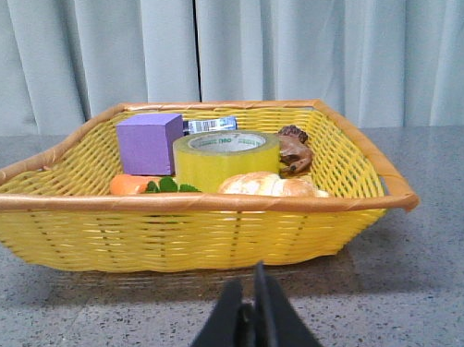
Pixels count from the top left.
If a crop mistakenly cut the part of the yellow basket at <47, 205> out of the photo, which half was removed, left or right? left
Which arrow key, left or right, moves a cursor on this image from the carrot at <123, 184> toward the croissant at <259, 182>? right
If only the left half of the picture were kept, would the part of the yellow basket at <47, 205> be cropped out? no
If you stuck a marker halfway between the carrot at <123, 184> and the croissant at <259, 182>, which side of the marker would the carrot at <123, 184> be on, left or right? left
